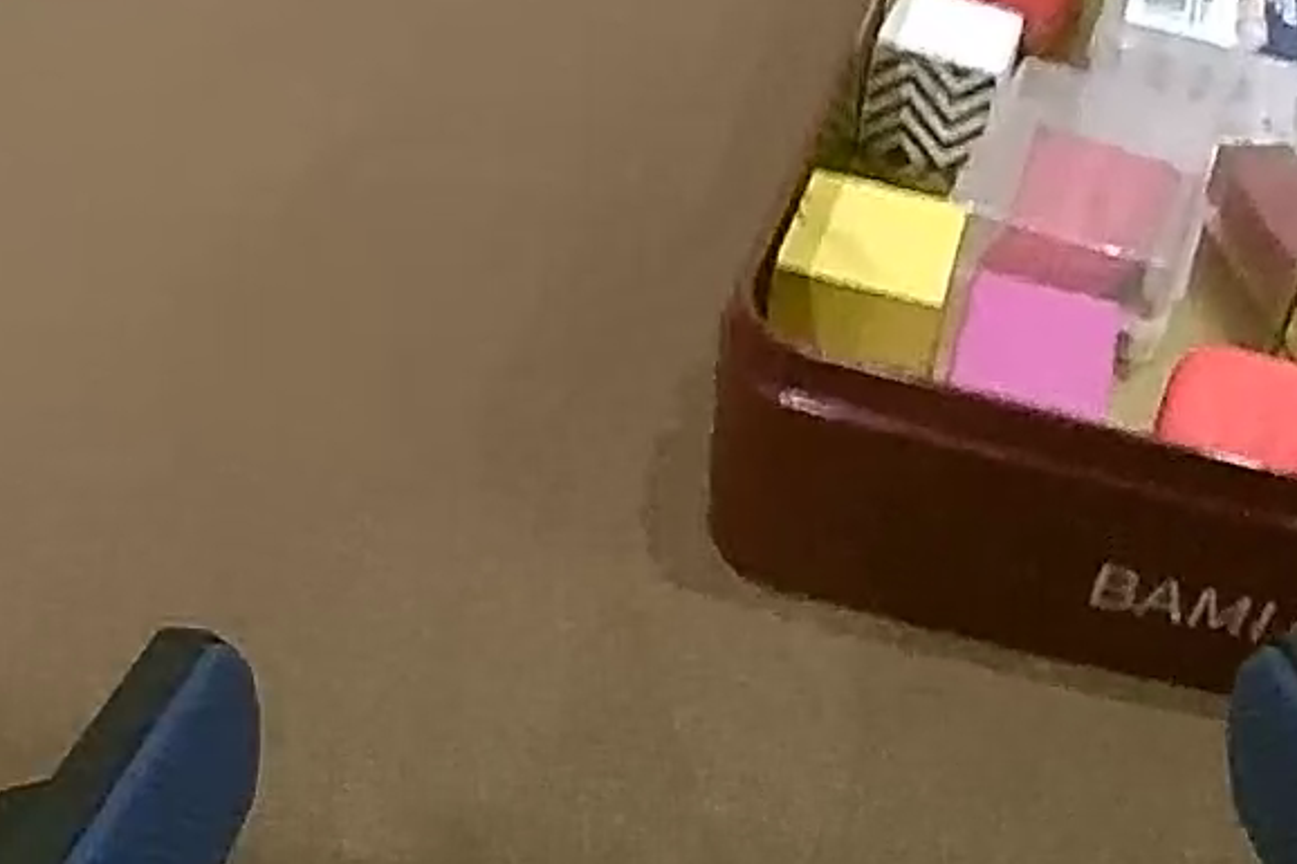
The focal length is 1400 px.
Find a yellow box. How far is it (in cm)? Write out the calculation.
Location: (874, 245)
Edges: (776, 251), (949, 292)
Size in pixels = √((949 − 776)² + (292 − 251)²) = 178 px
Actual size ≈ 3.1 cm
Depth = focal length × actual size ÷ size in pixels = 1400 × 3.1 ÷ 178 = 24.4 cm
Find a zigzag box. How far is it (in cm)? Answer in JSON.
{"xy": [941, 72], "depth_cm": 30.4}
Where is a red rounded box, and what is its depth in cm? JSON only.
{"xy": [1284, 420], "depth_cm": 24.4}
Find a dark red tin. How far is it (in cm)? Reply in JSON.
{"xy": [1206, 577], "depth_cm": 20.3}
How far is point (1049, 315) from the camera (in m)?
0.264
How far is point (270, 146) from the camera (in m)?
0.331
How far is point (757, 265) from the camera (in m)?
0.218
